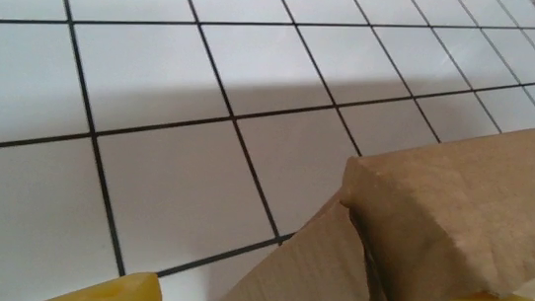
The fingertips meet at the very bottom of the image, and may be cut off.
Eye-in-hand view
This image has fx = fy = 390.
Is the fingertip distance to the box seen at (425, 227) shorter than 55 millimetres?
yes
